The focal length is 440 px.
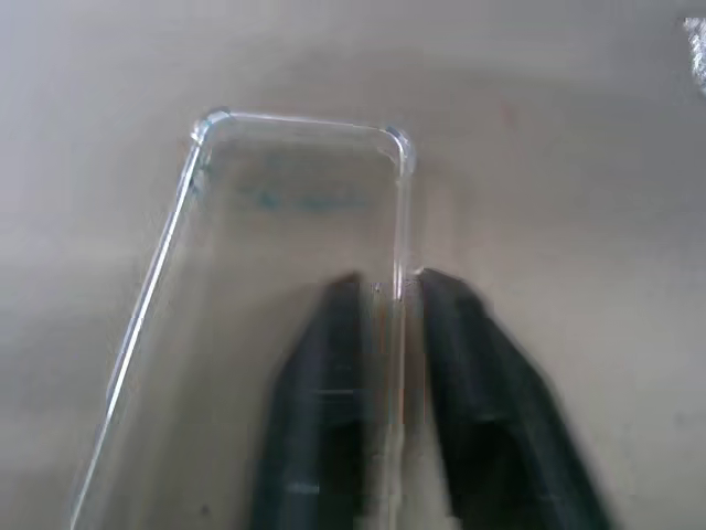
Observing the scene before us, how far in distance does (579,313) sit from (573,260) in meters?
0.015

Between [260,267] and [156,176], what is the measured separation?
39mm

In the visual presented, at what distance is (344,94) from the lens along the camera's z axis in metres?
0.129

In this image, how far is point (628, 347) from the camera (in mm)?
100

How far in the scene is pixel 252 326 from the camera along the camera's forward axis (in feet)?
0.321

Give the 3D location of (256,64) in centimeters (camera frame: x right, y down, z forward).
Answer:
(-3.0, -6.3, 13.4)

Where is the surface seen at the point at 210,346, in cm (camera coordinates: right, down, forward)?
(-3.1, 1.8, 9.6)

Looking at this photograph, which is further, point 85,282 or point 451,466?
point 85,282

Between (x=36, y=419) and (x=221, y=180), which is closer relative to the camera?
(x=36, y=419)

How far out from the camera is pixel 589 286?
0.350 ft

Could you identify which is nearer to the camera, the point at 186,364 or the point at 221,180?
the point at 186,364

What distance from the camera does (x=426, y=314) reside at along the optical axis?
3.40 inches

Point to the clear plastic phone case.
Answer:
(287, 221)

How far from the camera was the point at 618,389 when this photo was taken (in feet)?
0.312

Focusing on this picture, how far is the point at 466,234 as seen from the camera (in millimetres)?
111

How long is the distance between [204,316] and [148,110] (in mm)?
65

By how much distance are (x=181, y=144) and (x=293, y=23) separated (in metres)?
0.061

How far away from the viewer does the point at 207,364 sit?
0.308ft
